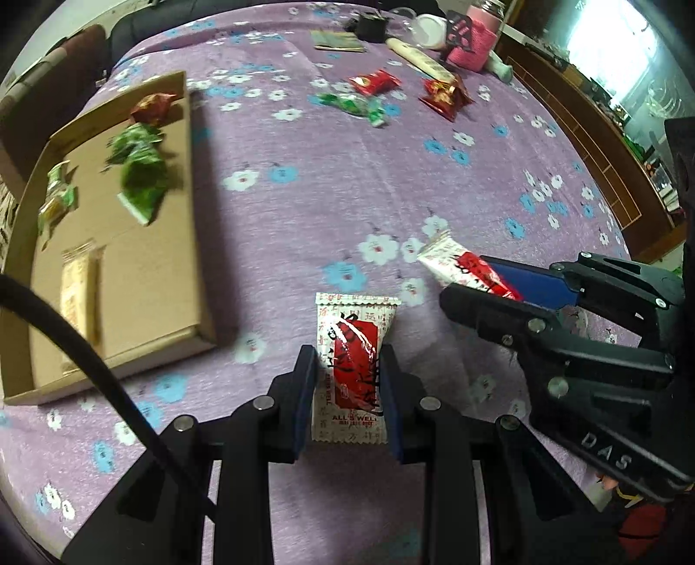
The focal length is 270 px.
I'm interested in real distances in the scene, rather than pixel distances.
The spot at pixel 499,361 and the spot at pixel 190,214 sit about 20.7cm from each other.
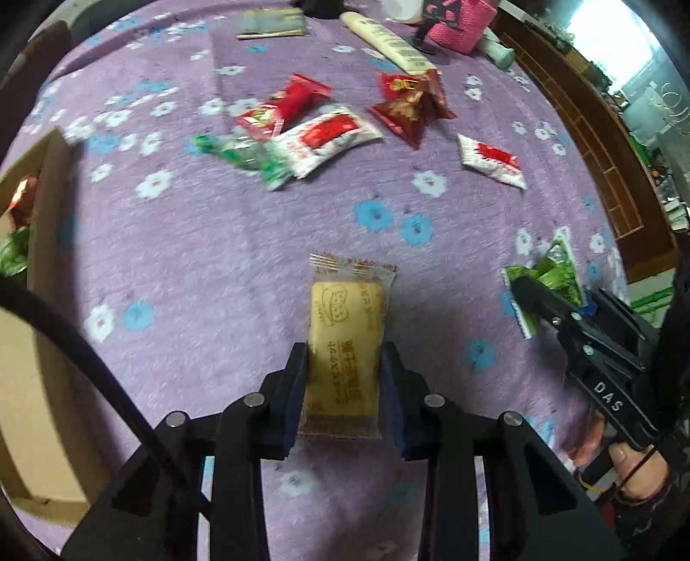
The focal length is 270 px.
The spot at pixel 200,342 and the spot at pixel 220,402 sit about 3.3cm from each other.
